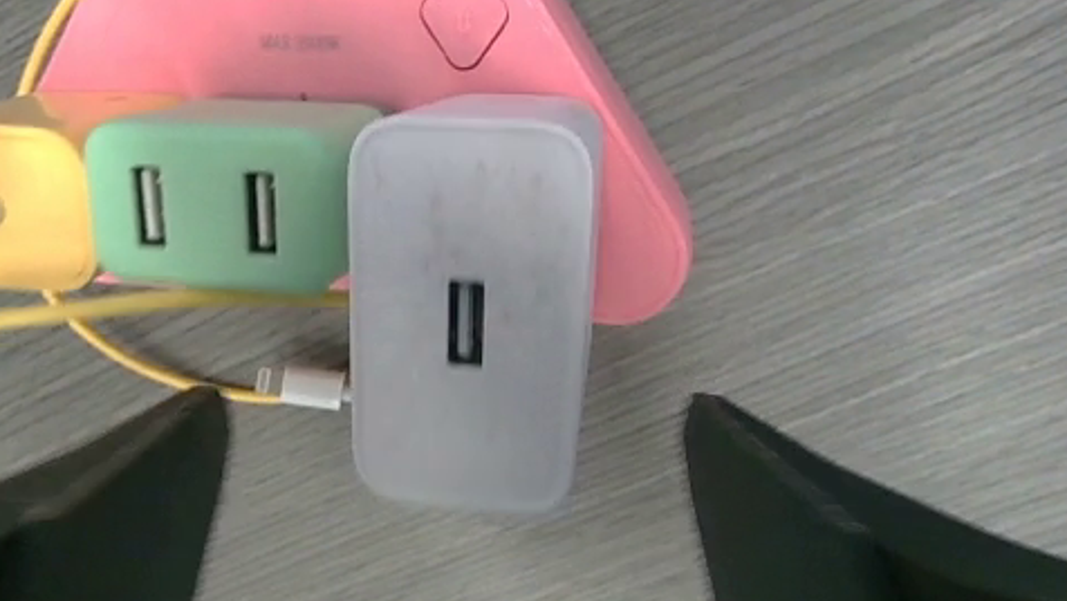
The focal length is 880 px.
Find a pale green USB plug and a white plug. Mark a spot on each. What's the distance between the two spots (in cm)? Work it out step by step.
Pale green USB plug: at (218, 193), depth ~ 13.0 cm
White plug: at (471, 189), depth ~ 11.1 cm
Difference in the image plane ~ 3.7 cm
Depth difference = 13.0 - 11.1 = 1.9 cm
Straight-line distance = sqrt(difference in the image plane**2 + depth difference**2) = sqrt(3.7**2 + 1.9**2) = 4.2 cm
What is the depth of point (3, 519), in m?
0.09
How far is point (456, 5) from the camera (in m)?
0.16
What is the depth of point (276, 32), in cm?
16.5
